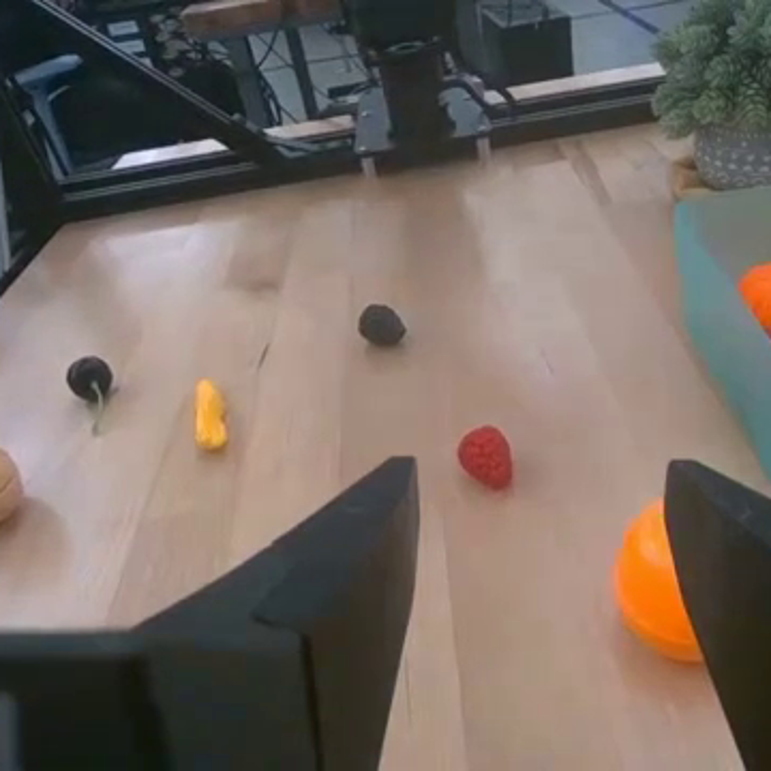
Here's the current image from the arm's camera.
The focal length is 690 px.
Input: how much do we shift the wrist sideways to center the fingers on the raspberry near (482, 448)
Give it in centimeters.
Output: 1.2 centimeters to the left
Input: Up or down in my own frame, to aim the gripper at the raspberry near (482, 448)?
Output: down
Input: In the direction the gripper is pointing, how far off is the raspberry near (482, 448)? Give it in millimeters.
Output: 185 millimeters
